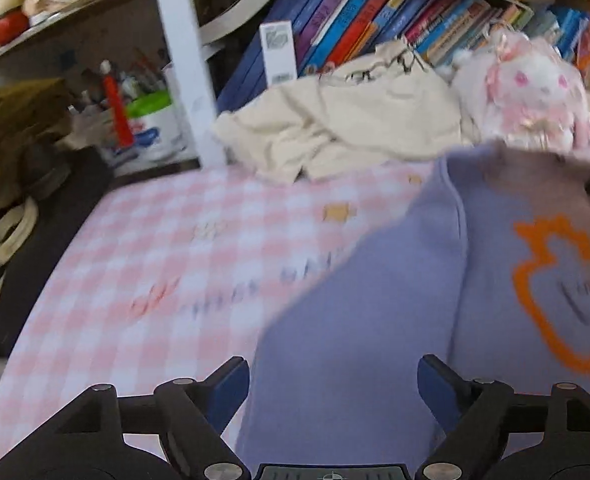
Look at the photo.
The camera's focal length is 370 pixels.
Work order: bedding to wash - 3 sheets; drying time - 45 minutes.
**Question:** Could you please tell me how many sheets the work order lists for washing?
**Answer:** The work order lists 3 sheets for washing.

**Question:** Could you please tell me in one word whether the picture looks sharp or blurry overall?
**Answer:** Blurry

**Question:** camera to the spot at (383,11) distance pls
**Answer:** About 46.6 centimeters.

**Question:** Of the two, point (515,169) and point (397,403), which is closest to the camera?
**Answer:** Point (397,403).

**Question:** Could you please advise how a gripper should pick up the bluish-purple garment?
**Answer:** Gently pinch a raised fold

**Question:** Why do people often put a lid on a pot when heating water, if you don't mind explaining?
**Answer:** A lid keeps heat and steam in, so the water heats up faster.

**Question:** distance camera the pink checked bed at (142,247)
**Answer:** About 40.0 centimeters.

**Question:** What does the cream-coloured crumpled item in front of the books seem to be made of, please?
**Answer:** Soft woven fabric

